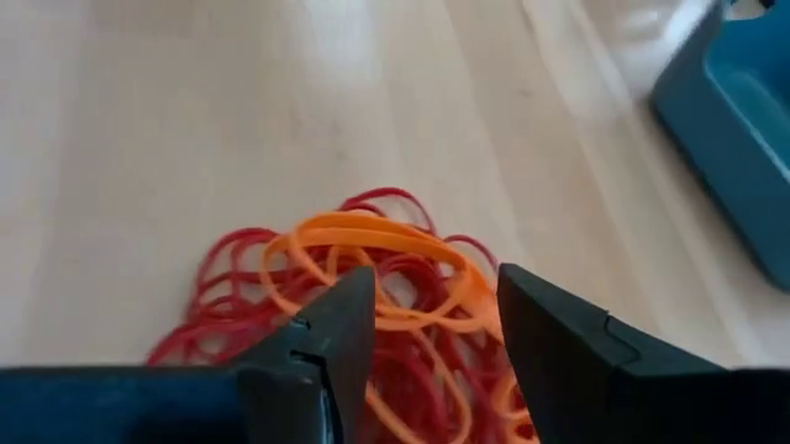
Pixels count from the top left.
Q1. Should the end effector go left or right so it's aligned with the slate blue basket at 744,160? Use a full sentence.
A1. In the photo, the slate blue basket at 744,160 is found to the right of the gripper.

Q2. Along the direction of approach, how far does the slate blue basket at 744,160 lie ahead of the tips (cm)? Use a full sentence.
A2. The slate blue basket at 744,160 lies ahead of the gripper tips, along the gripper axis, by 8.3 cm.

